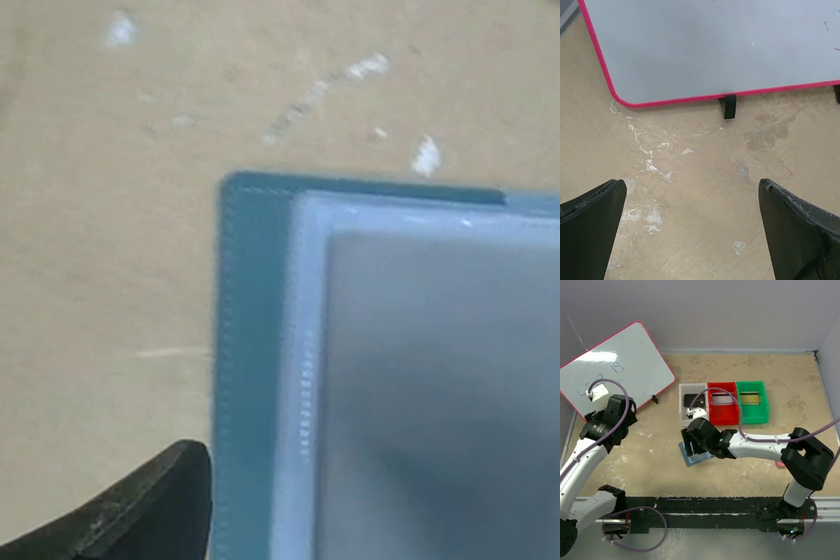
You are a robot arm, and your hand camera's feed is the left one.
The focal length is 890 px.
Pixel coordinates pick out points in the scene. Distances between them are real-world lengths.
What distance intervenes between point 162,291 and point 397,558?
0.255 feet

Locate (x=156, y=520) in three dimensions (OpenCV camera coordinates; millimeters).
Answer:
(-16, 31, 115)

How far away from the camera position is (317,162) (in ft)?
0.617

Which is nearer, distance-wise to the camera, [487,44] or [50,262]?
[487,44]

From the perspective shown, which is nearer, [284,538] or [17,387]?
[284,538]

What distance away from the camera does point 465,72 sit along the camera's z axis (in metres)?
0.177

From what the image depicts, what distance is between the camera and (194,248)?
19.9 centimetres

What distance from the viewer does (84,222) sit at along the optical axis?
0.207m

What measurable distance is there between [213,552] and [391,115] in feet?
0.345

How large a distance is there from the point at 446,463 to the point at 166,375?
0.219 feet

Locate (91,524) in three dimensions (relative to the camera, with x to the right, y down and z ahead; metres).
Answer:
(-0.022, 0.029, 0.106)

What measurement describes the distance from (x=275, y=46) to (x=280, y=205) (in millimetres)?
32

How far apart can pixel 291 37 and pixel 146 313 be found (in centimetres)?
6.7

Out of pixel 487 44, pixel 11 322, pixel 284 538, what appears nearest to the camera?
pixel 487 44

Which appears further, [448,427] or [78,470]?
[78,470]

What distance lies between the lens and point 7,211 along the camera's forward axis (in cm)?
21.4

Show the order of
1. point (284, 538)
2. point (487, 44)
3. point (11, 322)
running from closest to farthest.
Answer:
point (487, 44) → point (284, 538) → point (11, 322)

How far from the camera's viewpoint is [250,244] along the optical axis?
19.3 centimetres

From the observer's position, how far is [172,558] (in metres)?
0.123

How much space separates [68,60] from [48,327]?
0.059 m

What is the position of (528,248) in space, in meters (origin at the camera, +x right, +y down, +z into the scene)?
(0.048, -0.006, 0.167)

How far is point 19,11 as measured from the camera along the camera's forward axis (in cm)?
20.8

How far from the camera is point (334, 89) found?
7.31 inches
